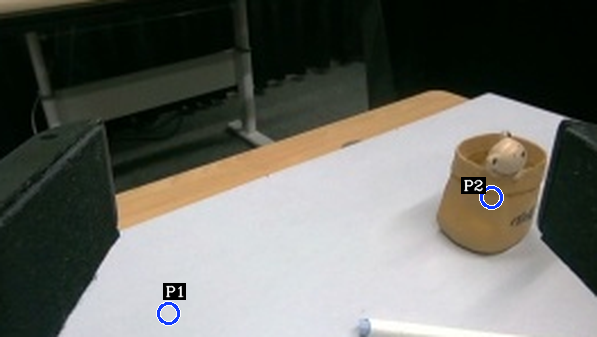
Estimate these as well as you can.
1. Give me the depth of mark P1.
roughly 369 millimeters
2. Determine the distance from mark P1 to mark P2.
roughly 267 millimeters
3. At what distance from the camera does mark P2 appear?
roughly 393 millimeters
